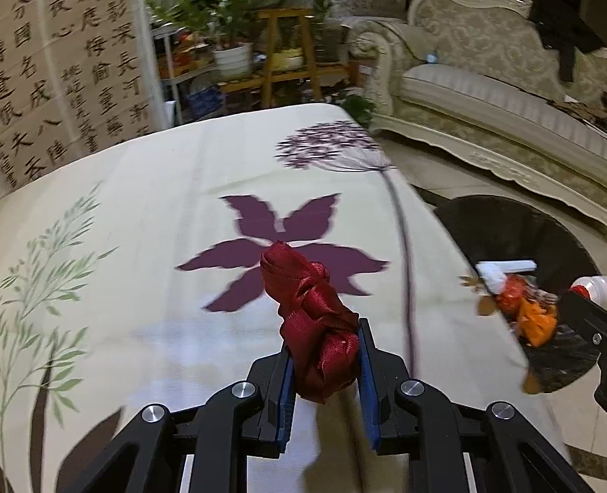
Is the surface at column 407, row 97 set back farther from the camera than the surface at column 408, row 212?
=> yes
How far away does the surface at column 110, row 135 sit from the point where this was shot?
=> 793 millimeters
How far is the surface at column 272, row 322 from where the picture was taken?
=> 162 millimeters
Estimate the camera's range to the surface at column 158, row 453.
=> 51 millimeters
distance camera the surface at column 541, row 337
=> 240 millimeters
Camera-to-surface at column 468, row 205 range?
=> 359 millimeters
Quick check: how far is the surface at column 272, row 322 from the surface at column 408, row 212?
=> 132 millimeters
